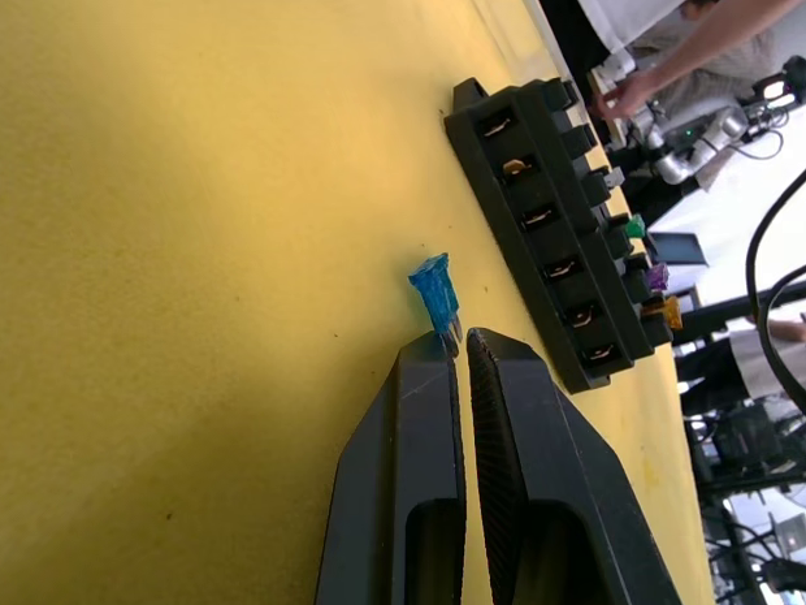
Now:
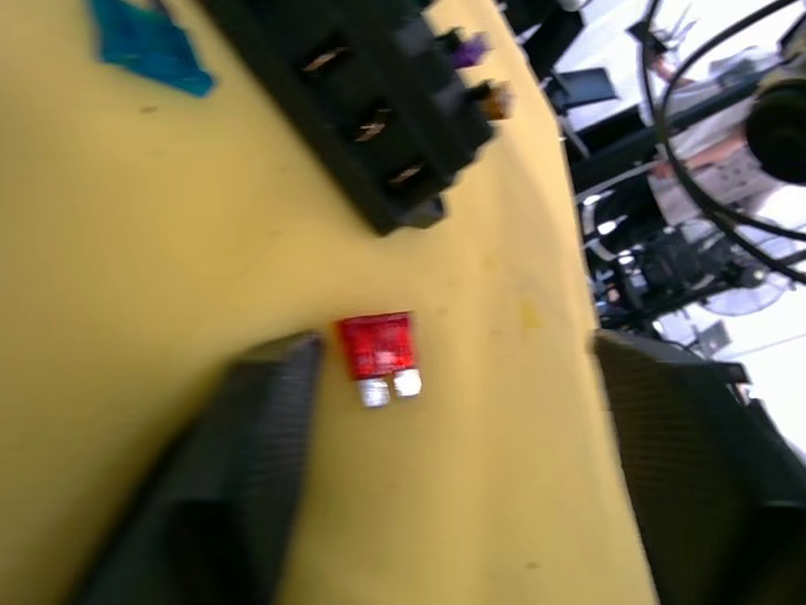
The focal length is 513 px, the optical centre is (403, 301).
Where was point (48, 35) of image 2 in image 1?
[434, 251]
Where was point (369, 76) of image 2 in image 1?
[591, 286]
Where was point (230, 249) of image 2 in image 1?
hidden
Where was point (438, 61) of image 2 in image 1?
[639, 284]
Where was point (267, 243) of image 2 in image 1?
hidden
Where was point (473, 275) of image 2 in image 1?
[615, 431]
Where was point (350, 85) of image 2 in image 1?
[575, 289]
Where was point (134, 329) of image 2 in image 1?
[469, 441]
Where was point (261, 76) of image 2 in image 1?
[517, 273]
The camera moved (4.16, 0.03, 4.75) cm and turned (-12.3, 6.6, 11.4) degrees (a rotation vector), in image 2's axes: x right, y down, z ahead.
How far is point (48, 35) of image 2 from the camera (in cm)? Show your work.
Same point in image 1: (434, 251)
Lens distortion: small
Corrected for the turn = (434, 251) rotated by (12.3, -6.6, -11.4) degrees = (353, 137)
Shift in x = 353 - 48 = 305 px
Pixels from centre = 353 - 403 = -50 px
Depth = (focal length * move right - pixels from centre * move ahead) / shift = (513 * 4.16 - (-50) * 4.75) / 305 = (2134.08 - (-237.5)) / 305 = 2371.58 / 305 = 7.8 cm
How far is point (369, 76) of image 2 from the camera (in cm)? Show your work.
Same point in image 1: (591, 286)
Lens distortion: small
Corrected for the turn = (591, 286) rotated by (12.3, -6.6, -11.4) degrees = (515, 145)
Shift in x = 515 - 369 = 146 px
Pixels from centre = 515 - 403 = 112 px
Depth = (focal length * move right - pixels from centre * move ahead) / shift = (513 * 4.16 - 112 * 4.75) / 146 = (2134.08 - 532) / 146 = 1602.08 / 146 = 11.0 cm
